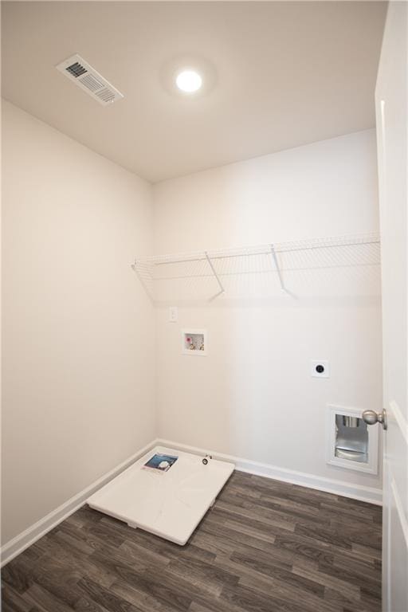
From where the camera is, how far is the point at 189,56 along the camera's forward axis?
1332mm

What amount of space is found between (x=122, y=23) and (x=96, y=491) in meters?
2.66

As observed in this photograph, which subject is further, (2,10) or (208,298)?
(208,298)

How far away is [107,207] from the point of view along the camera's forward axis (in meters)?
2.25

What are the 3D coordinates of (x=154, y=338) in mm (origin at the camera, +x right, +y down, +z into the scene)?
(-468, 303, 2750)

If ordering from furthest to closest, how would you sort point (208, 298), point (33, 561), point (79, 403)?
1. point (208, 298)
2. point (79, 403)
3. point (33, 561)

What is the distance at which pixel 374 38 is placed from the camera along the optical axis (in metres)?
1.25

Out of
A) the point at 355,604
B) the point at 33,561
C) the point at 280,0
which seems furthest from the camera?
the point at 33,561

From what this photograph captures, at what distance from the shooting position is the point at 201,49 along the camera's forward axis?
130cm

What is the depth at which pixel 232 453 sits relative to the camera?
2418 millimetres

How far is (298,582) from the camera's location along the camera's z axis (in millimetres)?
1419

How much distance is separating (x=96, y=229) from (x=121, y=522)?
1.97 m

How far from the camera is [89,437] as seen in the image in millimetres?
2080

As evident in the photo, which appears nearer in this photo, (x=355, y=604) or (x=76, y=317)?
(x=355, y=604)

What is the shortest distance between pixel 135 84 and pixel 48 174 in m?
0.76

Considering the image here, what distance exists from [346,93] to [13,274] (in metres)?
2.08

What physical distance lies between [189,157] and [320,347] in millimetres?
1737

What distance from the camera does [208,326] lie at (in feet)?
8.20

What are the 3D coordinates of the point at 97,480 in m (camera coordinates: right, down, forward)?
(-0.77, 1.27, 2.12)

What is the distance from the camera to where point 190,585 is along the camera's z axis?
4.66ft

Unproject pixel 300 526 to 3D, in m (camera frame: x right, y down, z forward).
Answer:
(0.58, 1.34, 1.78)

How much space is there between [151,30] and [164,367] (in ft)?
7.50

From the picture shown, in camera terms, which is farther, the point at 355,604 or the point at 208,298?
the point at 208,298
